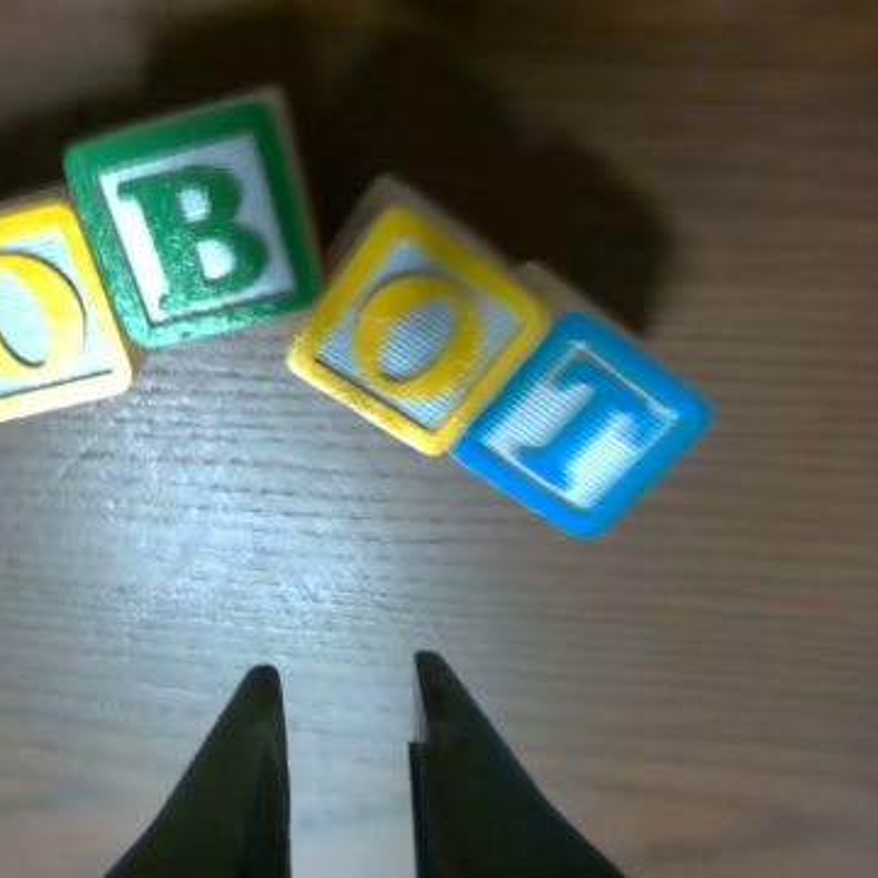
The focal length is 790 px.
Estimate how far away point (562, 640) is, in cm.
17.9
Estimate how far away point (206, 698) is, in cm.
18.9
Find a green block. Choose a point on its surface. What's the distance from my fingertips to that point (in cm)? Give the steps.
Where the fingertips would meet: at (322, 725), depth ≈ 9.5 cm
Green block: at (189, 184), depth ≈ 10.8 cm
Ahead = object depth - fingertip depth = 10.8 - 9.5 = 1.3 cm
Right of the fingertips ≈ -1.8 cm
Down from the fingertips ≈ -6.9 cm
Total distance = sqrt(ahead^2 + right^2 + down^2) = sqrt(1.3^2 + (-1.8)^2 + (-6.9)^2) = 7.2 cm
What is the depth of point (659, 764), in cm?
19.6
